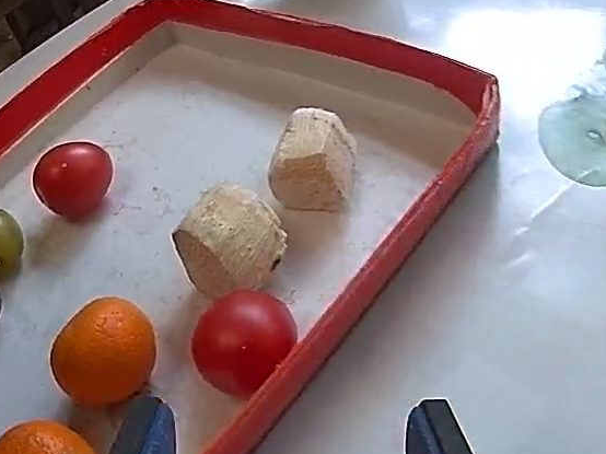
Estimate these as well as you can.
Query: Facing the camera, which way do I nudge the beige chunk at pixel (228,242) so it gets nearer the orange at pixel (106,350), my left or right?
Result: right
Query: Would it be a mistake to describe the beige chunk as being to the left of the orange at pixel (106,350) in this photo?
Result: yes
